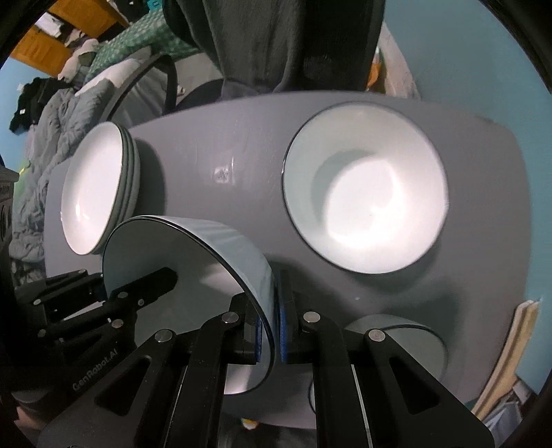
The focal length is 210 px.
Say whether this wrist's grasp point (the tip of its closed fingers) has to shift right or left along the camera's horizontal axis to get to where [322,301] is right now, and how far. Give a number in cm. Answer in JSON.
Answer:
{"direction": "right", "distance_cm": 4.8}

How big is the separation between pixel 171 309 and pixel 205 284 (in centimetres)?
3.3

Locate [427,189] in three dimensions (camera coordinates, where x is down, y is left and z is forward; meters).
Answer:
(-0.025, -0.113, 0.118)

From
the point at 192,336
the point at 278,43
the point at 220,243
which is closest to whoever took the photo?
the point at 192,336

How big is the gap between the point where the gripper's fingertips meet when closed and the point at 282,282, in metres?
0.022

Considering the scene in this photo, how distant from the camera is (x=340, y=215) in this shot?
17.4cm

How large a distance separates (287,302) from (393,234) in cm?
10.6

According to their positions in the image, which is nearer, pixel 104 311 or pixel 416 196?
pixel 104 311

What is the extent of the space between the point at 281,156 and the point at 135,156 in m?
0.154

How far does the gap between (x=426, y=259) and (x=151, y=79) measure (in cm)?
132.1

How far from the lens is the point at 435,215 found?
0.353 ft

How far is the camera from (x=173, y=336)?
0.066 metres

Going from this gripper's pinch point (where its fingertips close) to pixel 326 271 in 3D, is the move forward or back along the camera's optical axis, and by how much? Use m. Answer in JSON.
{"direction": "forward", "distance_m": 0.050}

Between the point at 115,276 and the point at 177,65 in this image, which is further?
the point at 177,65

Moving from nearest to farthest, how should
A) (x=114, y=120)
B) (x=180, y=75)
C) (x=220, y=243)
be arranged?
(x=220, y=243) < (x=114, y=120) < (x=180, y=75)

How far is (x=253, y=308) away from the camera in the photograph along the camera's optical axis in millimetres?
88

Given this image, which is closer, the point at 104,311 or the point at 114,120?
the point at 104,311

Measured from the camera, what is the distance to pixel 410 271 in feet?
0.524

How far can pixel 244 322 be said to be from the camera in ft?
0.261

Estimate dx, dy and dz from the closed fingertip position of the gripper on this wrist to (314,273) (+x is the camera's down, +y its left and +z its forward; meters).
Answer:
(0.007, -0.040, 0.052)

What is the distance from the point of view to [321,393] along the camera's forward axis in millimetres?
44

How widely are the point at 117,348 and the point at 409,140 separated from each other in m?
0.212

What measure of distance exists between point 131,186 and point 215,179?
9.1 cm

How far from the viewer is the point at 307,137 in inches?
5.35

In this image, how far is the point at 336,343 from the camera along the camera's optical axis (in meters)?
0.062

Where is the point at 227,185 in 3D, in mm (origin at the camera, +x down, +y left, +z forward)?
(-38, 40, 203)

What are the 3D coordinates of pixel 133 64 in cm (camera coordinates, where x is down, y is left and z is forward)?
(-82.8, 69.9, 69.9)
